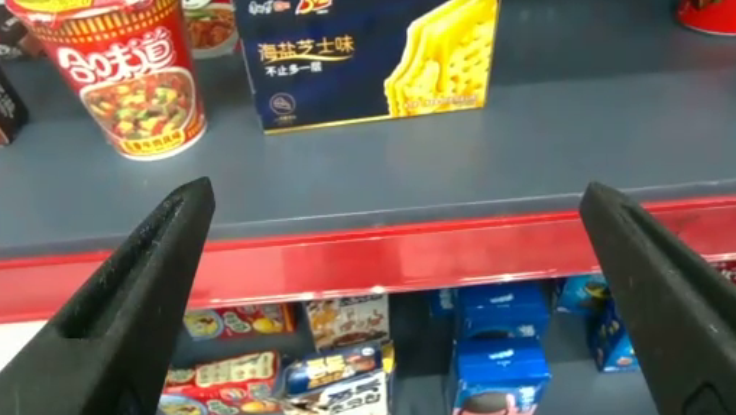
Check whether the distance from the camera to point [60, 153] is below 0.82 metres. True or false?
true
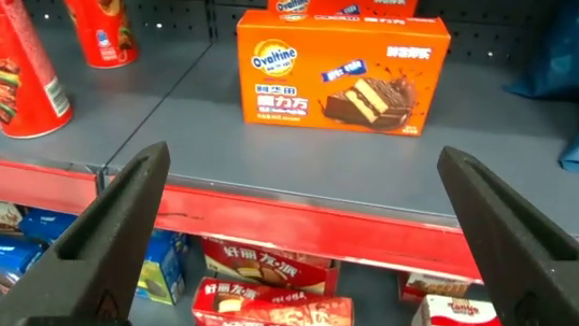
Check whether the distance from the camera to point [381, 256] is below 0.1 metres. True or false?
false
